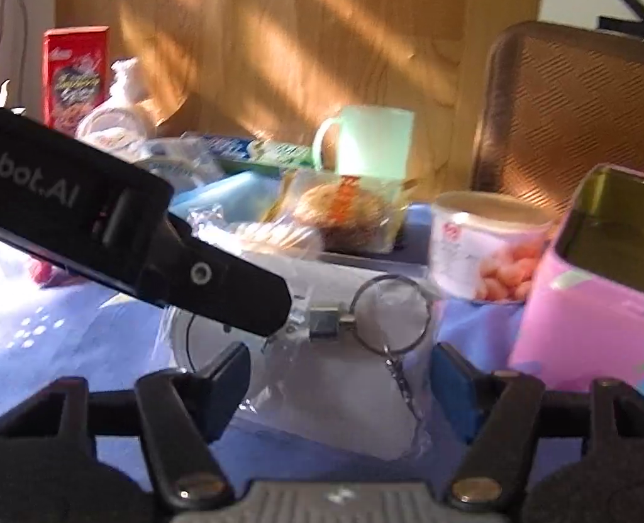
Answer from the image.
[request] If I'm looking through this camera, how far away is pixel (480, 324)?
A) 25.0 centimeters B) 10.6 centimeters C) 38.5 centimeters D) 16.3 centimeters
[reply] A) 25.0 centimeters
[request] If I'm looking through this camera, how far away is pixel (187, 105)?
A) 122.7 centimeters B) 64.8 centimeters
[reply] B) 64.8 centimeters
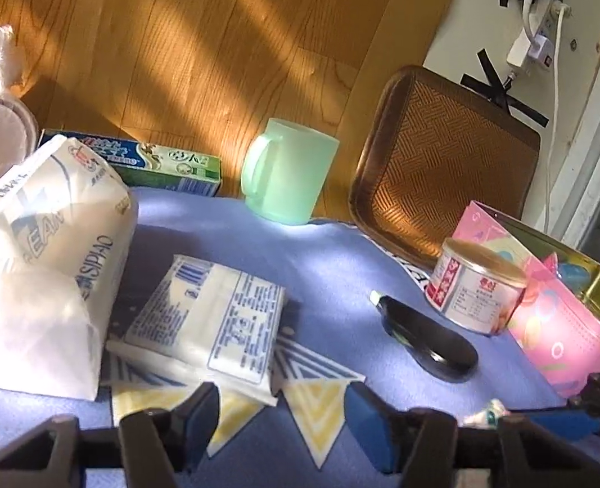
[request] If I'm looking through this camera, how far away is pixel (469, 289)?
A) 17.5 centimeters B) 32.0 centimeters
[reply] B) 32.0 centimeters
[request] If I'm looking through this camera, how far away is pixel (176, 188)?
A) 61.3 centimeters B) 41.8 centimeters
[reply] B) 41.8 centimeters
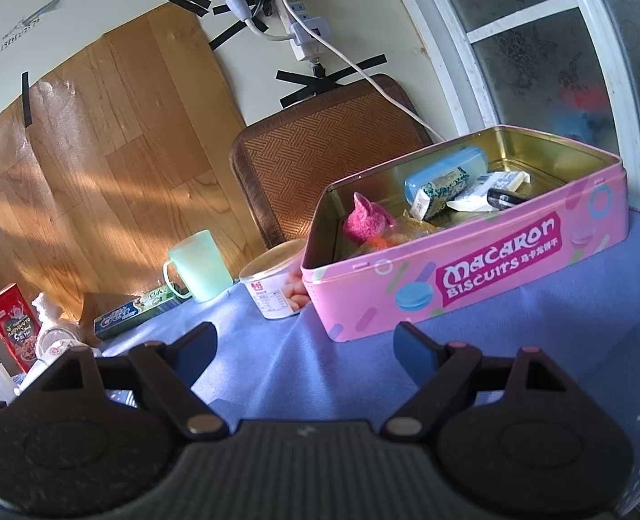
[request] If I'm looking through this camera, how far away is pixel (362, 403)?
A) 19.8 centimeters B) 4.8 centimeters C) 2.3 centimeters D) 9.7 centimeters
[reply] A) 19.8 centimeters
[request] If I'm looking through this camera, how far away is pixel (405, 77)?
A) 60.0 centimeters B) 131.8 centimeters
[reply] A) 60.0 centimeters
